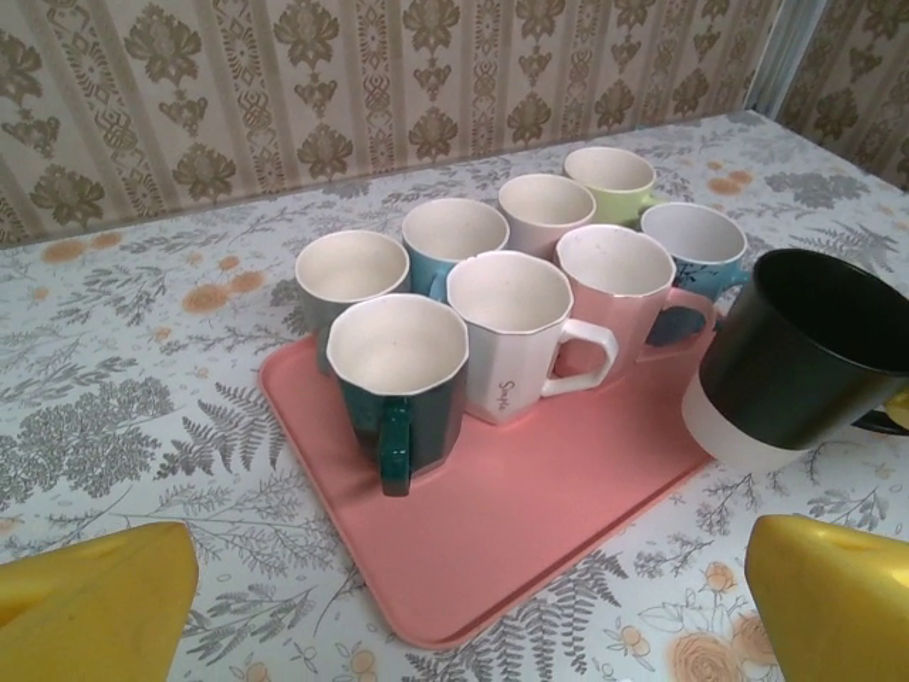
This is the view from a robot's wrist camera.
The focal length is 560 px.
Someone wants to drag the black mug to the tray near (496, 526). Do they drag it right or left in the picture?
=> Left.
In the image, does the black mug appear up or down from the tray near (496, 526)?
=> Up.
